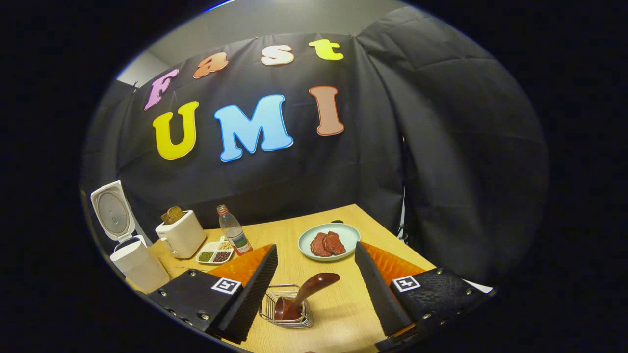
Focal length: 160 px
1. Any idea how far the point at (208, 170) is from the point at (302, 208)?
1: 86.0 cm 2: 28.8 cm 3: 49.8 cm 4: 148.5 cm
3: 49.8 cm
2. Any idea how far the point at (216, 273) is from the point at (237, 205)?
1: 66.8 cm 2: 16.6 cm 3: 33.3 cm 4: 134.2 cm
1: 66.8 cm
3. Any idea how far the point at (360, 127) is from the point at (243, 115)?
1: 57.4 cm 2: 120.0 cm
1: 57.4 cm
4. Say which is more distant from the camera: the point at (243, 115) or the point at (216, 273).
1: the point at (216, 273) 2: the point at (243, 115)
2: the point at (243, 115)
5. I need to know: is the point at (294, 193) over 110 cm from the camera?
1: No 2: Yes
1: No
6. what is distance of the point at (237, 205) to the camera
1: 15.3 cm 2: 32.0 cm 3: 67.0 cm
3: 67.0 cm
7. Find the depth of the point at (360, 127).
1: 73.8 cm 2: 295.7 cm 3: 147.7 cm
1: 73.8 cm
